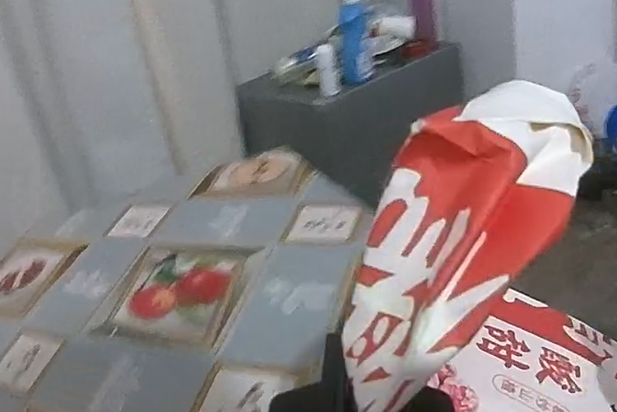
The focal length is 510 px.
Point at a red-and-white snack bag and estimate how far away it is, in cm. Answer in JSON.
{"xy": [485, 175], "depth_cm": 8.6}
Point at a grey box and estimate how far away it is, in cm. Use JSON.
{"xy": [349, 133], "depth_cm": 107.1}
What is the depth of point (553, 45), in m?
1.33
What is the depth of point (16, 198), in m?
1.04
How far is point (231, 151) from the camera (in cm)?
120.8
